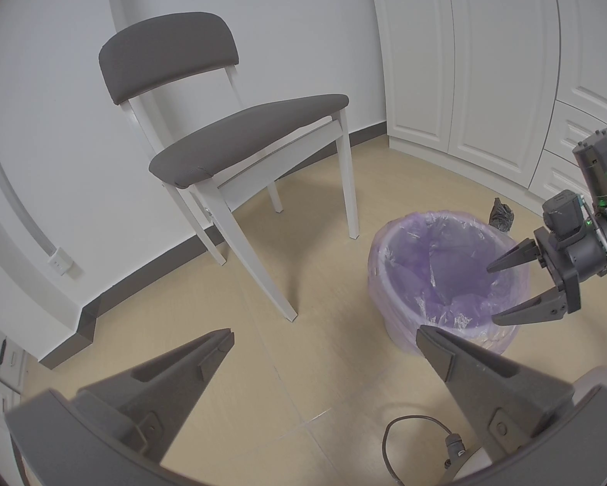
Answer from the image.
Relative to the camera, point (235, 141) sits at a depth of 23.7 centimetres.
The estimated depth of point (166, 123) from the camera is 67.9 centimetres.
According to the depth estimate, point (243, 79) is 71.2 centimetres from the camera.
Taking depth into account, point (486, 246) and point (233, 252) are 76.8 centimetres apart.
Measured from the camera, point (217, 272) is 70.4 centimetres away.
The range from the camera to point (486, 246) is 26.7 centimetres.
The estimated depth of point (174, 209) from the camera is 66.0 centimetres.
